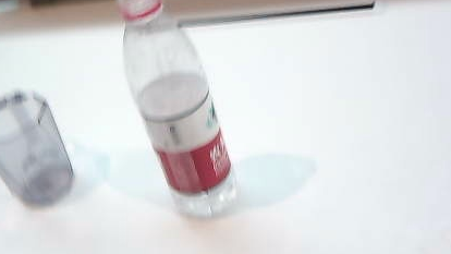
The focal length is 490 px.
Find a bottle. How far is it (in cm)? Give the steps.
Position in the image: (168, 84)
Edge pixels: (138, 109), (207, 86)
Size in pixels = √((207 - 138)² + (109 - 86)²) = 73 px
Real size ≈ 5.8 cm
Depth = focal length · real size / size in pixels = 490 · 5.8 / 73 = 38.9 cm
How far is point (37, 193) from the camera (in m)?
0.518
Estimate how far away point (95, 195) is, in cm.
52.4
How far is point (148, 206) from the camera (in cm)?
49.0
